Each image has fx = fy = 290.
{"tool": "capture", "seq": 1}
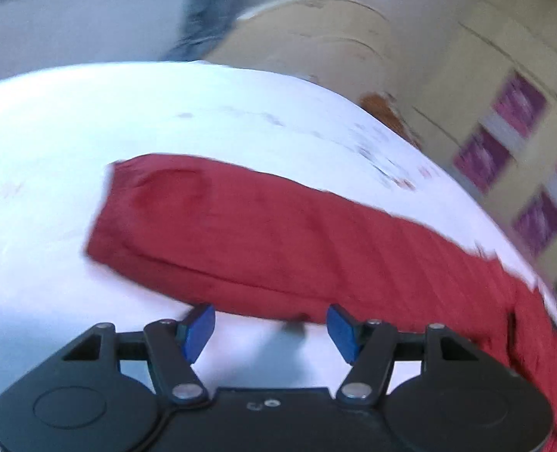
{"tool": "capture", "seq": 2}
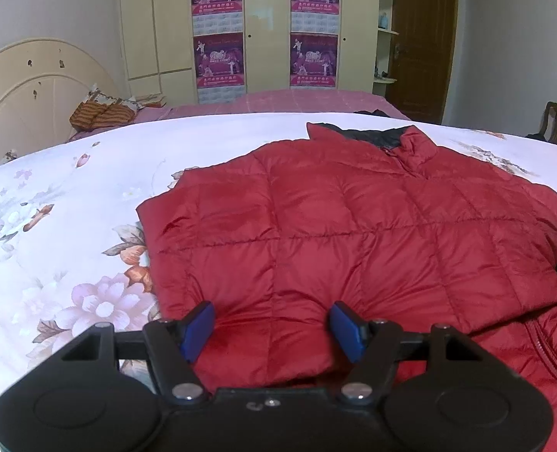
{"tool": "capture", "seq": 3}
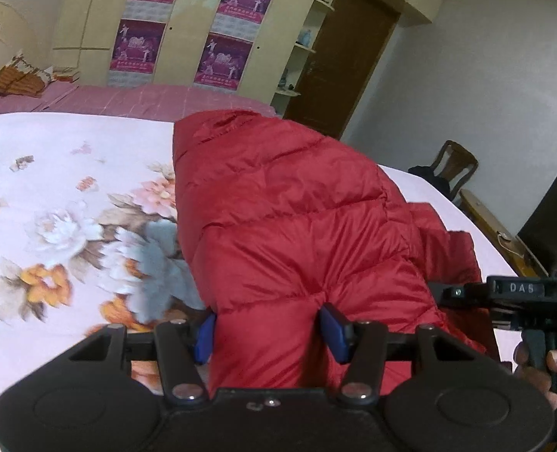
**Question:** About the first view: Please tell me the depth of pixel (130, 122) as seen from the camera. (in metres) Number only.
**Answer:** 0.281

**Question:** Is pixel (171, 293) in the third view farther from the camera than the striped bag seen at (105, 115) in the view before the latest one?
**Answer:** no

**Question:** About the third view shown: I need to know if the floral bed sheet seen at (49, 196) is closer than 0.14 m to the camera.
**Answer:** no

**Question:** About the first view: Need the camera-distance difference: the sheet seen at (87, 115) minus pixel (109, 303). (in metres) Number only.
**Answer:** 0.120

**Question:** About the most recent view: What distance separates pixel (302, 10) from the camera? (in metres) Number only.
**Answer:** 1.951

